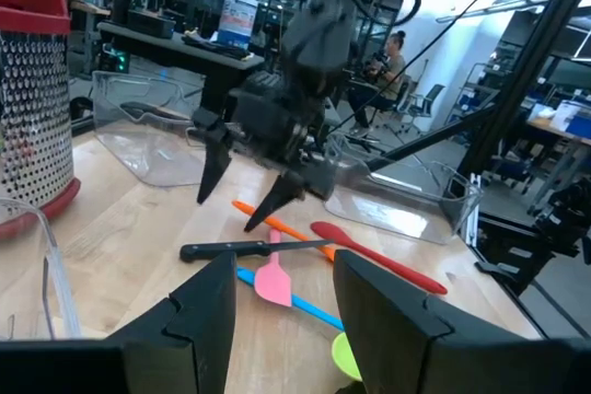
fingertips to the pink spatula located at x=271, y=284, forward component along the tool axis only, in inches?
8.3 in
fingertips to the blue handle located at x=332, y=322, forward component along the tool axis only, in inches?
7.0 in
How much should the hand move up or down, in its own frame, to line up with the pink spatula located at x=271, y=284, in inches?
down 5.7 in
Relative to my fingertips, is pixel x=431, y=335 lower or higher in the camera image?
lower
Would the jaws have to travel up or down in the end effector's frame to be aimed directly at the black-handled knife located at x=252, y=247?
down
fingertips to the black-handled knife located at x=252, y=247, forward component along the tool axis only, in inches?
10.7 in
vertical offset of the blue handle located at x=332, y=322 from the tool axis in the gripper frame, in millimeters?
down 165 mm
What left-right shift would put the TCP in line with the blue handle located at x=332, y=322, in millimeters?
right 67 mm
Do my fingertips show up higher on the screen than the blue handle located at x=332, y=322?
yes
